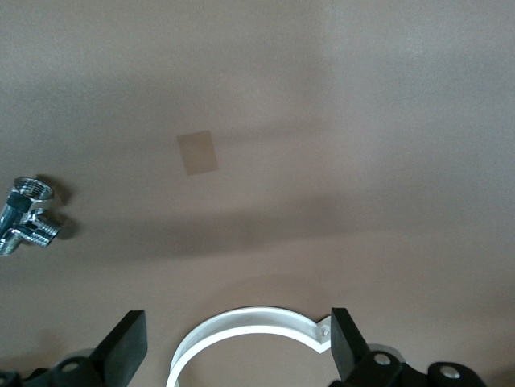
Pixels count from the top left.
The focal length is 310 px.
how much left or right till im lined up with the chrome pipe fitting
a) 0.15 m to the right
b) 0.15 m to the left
b)
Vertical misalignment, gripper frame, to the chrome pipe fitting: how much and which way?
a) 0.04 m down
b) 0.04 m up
b)
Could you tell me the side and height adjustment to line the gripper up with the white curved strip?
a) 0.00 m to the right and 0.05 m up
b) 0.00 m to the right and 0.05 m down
b)
